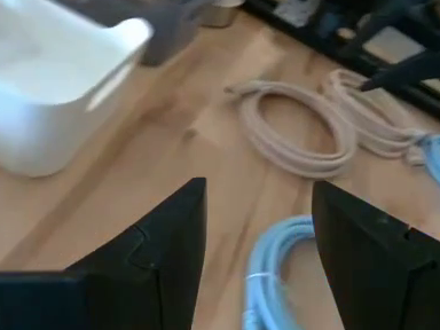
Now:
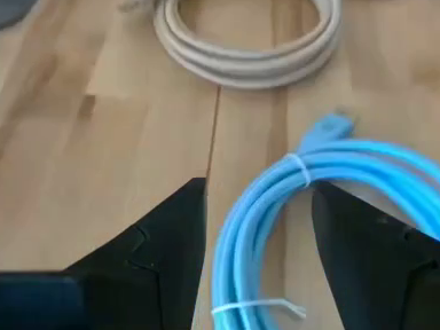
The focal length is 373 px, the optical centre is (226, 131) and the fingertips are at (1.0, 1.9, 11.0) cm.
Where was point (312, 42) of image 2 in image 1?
[332, 160]
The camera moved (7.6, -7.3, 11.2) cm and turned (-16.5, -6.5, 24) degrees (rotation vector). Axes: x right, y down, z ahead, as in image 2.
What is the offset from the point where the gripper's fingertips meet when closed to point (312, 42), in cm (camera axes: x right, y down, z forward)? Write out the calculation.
Match in image 1: (332, 160)
Lens distortion: small
With the camera's turn undone = (332, 160) rotated by (16.5, 6.5, -24) degrees = (363, -6)
Shift in x = 363 − 312 = 51 px
Pixels from centre = 363 − 226 = 137 px
Depth = (focal length × move right − pixels from centre × move ahead) / shift = (373 × 7.6 − 137 × 11.2) / 51 = (2834.8 − 1534.4) / 51 = 1300.4 / 51 = 25.5 cm
Right of the camera = (x − centre x) × depth / focal length = (312 − 226) × 25.5 / 373 = 5.9 cm
Down from the camera = (y − centre y) × depth / focal length = (42 − 131) × 25.5 / 373 = -6.1 cm
Offset = (right, down, depth) − fingertips = (5.9, -6.1, 25.5) − (1.0, 1.9, 11.0) = (4.9, -8.0, 14.5) cm
Between the fingers? no
